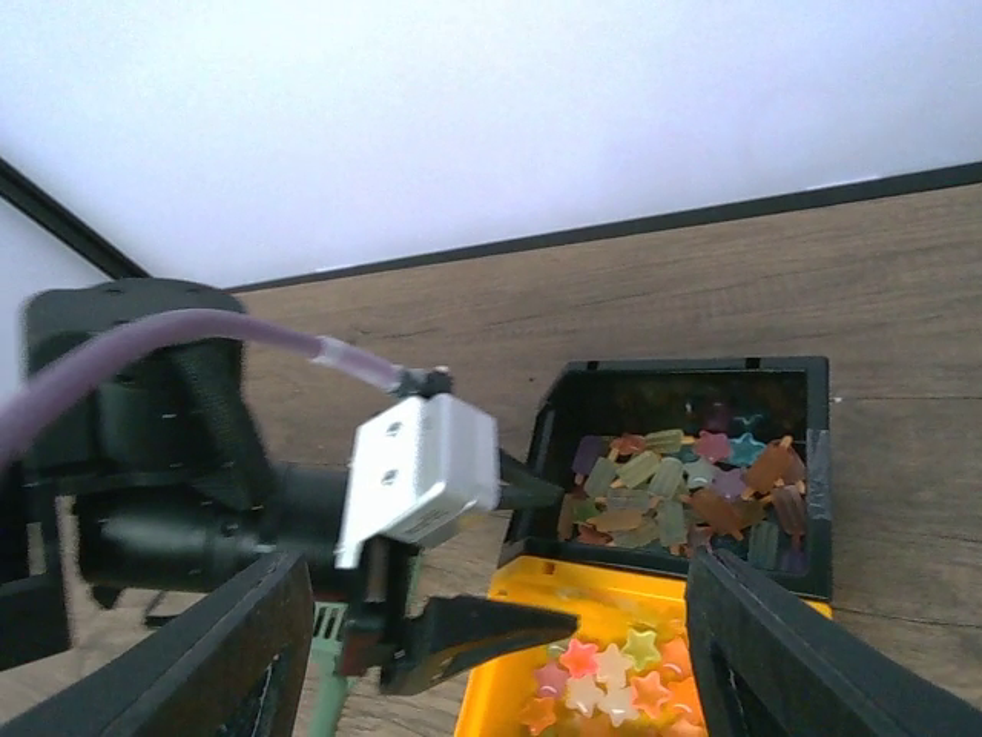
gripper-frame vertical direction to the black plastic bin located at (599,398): down
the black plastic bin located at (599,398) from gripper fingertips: 30 cm
